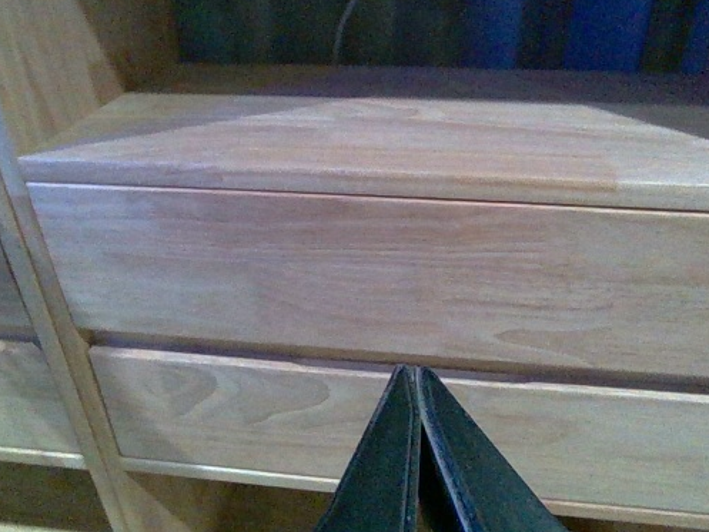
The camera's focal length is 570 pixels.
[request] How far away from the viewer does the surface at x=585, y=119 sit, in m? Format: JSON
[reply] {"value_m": 0.450}
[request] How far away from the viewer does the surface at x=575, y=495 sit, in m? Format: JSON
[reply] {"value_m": 0.504}
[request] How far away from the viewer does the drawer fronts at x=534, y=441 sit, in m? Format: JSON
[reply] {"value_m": 0.475}
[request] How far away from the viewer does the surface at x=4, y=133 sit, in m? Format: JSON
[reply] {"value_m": 0.384}
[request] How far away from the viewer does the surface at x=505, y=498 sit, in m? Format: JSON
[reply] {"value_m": 0.068}
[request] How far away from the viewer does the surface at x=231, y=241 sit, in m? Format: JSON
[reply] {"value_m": 0.402}
